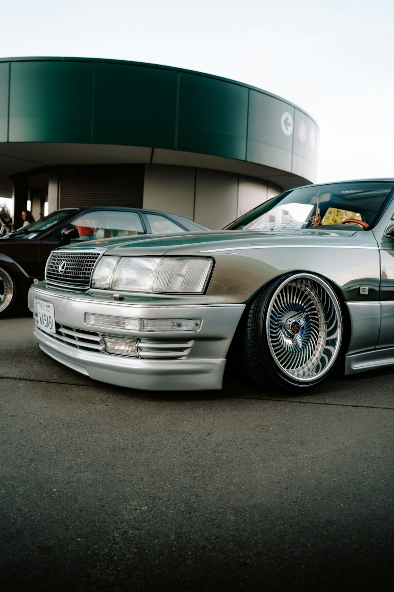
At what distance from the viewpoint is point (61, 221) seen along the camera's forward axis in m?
6.24

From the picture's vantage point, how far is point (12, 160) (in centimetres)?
1460

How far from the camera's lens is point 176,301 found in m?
2.66

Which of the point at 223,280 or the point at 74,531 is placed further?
the point at 223,280

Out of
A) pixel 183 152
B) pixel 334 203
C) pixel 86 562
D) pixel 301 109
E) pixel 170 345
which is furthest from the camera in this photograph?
pixel 301 109

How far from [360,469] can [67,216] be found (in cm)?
513

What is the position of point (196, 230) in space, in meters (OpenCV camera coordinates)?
(0.00, -0.90, 6.79)

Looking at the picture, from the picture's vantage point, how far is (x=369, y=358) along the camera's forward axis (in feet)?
10.7

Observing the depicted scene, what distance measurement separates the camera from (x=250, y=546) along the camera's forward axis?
1.47m

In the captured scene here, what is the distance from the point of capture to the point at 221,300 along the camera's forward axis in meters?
2.72

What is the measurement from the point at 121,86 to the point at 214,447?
38.0 ft

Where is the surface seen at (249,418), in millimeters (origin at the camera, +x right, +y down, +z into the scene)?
(274, 645, 2592)

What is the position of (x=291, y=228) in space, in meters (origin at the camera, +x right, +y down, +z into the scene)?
(0.68, -0.48, 3.55)

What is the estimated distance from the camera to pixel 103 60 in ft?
39.0

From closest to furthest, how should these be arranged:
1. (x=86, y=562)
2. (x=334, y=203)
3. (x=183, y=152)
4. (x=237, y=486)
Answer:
1. (x=86, y=562)
2. (x=237, y=486)
3. (x=334, y=203)
4. (x=183, y=152)

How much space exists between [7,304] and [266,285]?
3964mm

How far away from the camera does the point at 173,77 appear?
12.5 m

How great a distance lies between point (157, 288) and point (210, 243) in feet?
1.37

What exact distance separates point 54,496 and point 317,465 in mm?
1053

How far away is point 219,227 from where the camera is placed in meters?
16.3

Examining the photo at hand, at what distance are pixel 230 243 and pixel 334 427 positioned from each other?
1161 millimetres

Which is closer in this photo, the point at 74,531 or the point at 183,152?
the point at 74,531

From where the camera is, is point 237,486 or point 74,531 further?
point 237,486
